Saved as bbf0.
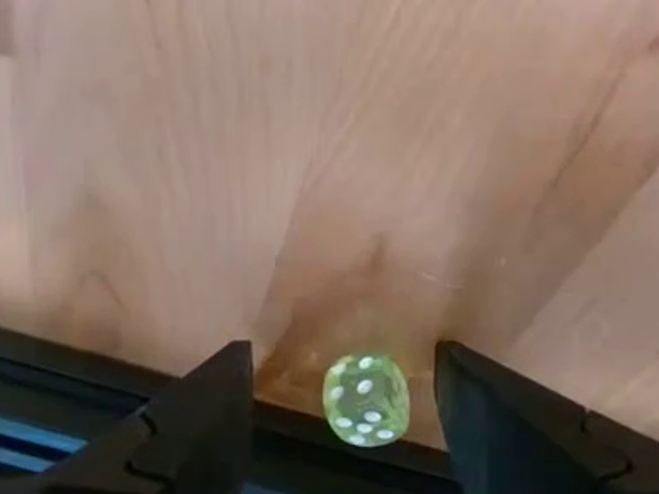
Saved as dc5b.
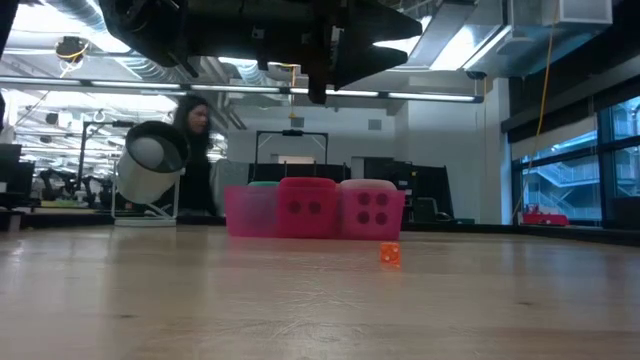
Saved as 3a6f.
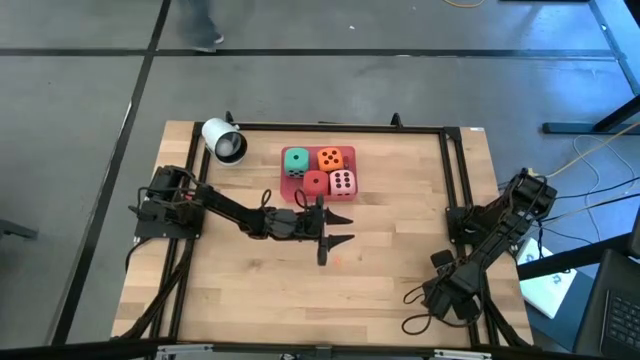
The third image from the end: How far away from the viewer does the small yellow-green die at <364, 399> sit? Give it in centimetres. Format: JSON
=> {"value_cm": 10.7}
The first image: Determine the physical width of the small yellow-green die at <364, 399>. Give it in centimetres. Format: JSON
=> {"value_cm": 1.7}
